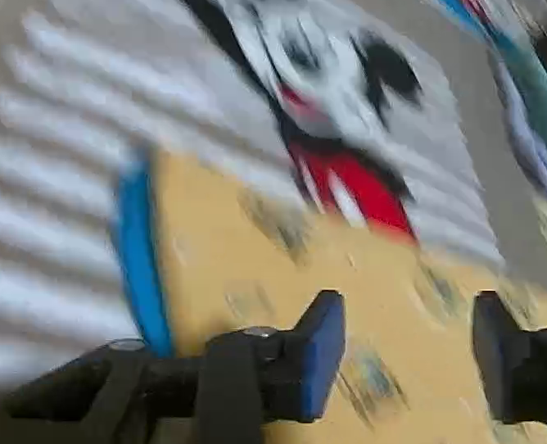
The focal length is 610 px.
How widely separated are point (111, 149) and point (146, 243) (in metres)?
0.040

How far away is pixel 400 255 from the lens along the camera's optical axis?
0.947ft

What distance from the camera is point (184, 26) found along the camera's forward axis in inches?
11.52

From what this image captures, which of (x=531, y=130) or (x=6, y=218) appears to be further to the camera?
(x=531, y=130)

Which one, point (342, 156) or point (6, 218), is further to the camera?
point (342, 156)

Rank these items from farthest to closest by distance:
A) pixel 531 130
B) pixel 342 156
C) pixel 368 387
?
pixel 531 130 → pixel 342 156 → pixel 368 387

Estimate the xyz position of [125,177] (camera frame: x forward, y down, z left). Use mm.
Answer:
(218, -15, 54)

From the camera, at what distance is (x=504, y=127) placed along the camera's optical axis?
504 millimetres

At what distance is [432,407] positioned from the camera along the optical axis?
0.793 feet

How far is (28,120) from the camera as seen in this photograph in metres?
0.202

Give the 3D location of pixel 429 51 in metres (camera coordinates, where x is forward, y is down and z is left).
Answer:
(0.492, -0.145, -0.130)

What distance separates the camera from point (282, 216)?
25.3 cm

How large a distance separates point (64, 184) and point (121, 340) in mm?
57

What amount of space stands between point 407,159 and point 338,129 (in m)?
0.055

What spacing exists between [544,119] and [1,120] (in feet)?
1.477

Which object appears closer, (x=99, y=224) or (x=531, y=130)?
(x=99, y=224)

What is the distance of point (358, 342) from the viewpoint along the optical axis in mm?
240

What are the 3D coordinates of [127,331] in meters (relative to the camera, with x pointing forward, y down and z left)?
(0.184, 0.034, 0.046)

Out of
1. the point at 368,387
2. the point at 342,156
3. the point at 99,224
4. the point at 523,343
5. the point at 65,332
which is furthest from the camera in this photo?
the point at 342,156

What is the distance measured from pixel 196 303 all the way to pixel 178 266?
0.55 inches

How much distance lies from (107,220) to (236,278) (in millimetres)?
50

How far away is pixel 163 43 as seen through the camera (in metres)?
0.274

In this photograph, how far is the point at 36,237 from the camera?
18.1 cm
